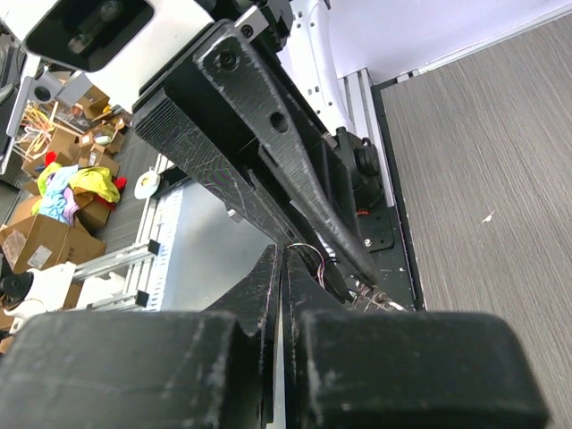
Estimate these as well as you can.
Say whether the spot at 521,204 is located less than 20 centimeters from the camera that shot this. No
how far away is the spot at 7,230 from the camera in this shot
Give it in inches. 83.1 inches
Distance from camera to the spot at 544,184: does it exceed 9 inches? Yes
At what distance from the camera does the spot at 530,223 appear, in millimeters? 421 millimeters
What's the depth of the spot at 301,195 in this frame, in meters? 0.152 meters
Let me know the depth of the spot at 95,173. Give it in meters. 2.363 meters
